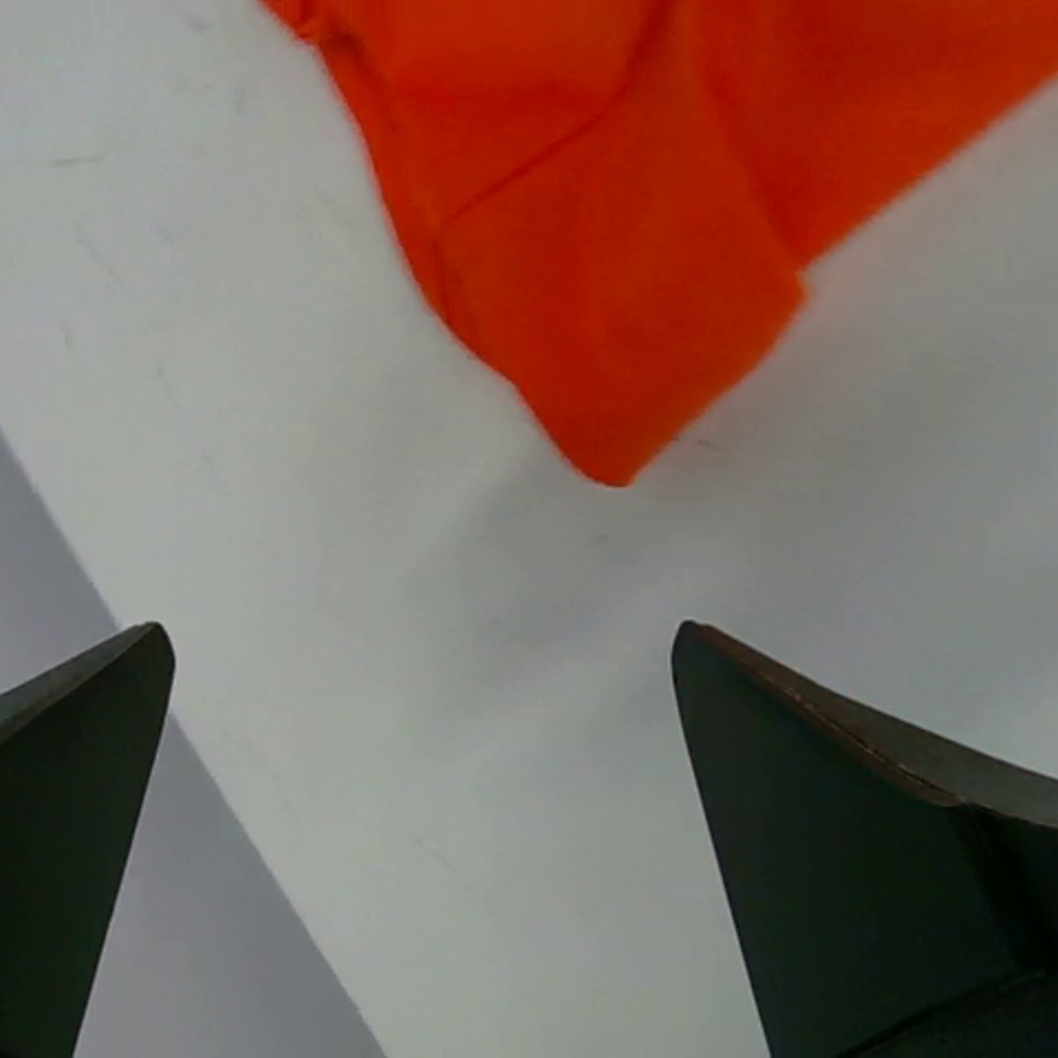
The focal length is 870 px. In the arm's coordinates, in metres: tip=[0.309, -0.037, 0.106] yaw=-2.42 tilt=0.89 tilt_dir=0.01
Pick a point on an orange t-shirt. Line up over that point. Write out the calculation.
Orange t-shirt: at (616, 177)
Where the gripper would land: (684, 516)
Offset right in the picture ~ -0.014 m
Offset up in the picture ~ 0.078 m
Picture right, in the arm's axes = (cos(yaw), sin(yaw)) = (cos(-2.42), sin(-2.42)) = (-0.751, -0.661)
Picture up, in the arm's axes = (-sin(yaw), cos(yaw)) = (0.661, -0.751)
Move = offset right * picture right + offset up * picture up = -0.014 * (-0.751, -0.661) + 0.078 * (0.661, -0.751) = (0.062, -0.049) m
New position = tip + move = (0.309, -0.037) + (0.062, -0.049) = (0.371, -0.086) m
Distance to move = sqrt(0.062**2 + (-0.049)**2) = 0.079 m
Lined up to begin with (within 0.02 m)? 0.079 >= 0.02, so no
